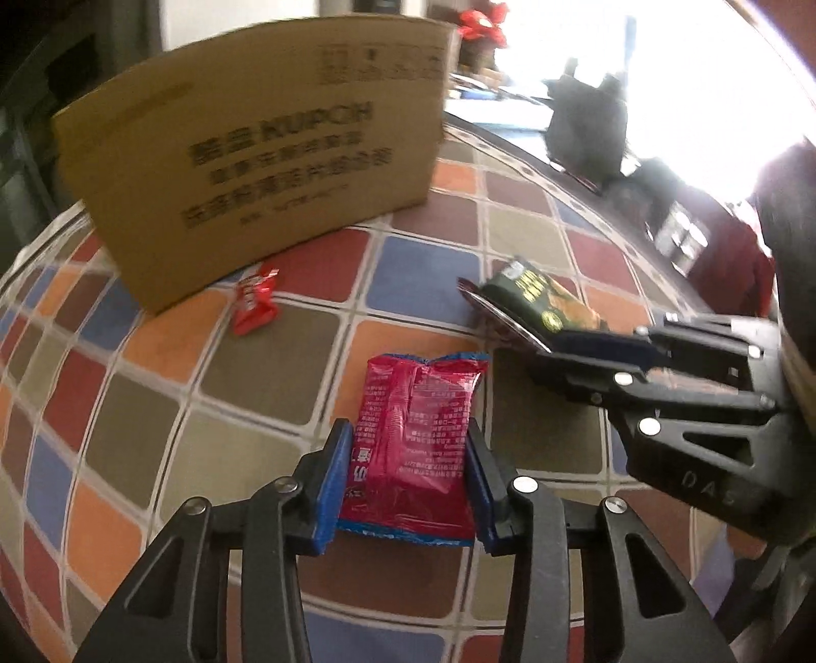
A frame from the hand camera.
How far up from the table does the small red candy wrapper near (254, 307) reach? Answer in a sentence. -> It's 1.6 cm tall.
